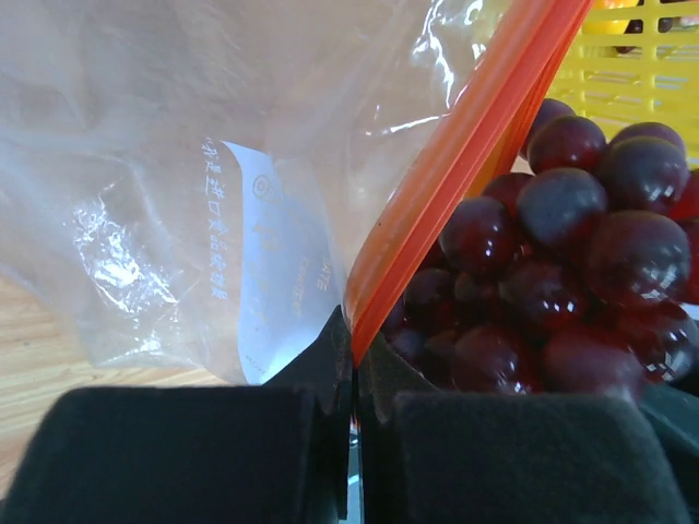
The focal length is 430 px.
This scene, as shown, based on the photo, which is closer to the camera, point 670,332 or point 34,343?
point 670,332

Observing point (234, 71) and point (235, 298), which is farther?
point (235, 298)

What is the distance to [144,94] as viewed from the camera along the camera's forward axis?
25.1cm

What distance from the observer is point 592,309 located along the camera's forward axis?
0.12 meters

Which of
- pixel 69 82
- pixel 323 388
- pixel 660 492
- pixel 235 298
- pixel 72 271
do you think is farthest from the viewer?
pixel 235 298

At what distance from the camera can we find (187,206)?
28.3 cm

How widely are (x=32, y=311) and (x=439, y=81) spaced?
30.0 cm

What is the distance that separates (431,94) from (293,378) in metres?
0.25

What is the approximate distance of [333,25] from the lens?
263 mm

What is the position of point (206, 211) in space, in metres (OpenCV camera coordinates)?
(-0.100, -0.037, 0.286)

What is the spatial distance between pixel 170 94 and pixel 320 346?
8.65 inches

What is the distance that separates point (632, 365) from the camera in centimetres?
11.0

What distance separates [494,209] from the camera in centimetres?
12.8

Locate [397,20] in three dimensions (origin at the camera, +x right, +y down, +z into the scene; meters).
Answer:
(0.026, -0.155, 0.267)

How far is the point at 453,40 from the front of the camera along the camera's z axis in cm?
27.5

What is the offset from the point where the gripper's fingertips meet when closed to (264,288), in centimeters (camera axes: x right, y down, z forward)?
(-6.6, -0.2, 16.5)

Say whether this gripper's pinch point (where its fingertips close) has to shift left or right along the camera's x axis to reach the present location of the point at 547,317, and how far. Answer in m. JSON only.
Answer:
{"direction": "right", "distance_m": 0.054}

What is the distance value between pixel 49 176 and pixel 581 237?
0.28 metres

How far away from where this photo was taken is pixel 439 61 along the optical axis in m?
0.28

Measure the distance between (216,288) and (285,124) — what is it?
4.97 inches

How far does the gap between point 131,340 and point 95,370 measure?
1.26 inches

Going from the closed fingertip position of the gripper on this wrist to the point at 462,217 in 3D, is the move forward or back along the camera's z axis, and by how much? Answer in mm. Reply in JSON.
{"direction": "back", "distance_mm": 20}

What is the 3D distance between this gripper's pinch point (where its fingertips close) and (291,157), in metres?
0.17

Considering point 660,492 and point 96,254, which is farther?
point 96,254

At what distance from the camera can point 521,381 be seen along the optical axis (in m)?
0.12

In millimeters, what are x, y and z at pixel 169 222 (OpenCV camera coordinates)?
(-124, -29, 283)

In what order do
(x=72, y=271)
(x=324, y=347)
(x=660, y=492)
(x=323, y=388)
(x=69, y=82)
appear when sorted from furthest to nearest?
(x=72, y=271) > (x=69, y=82) > (x=324, y=347) > (x=323, y=388) > (x=660, y=492)
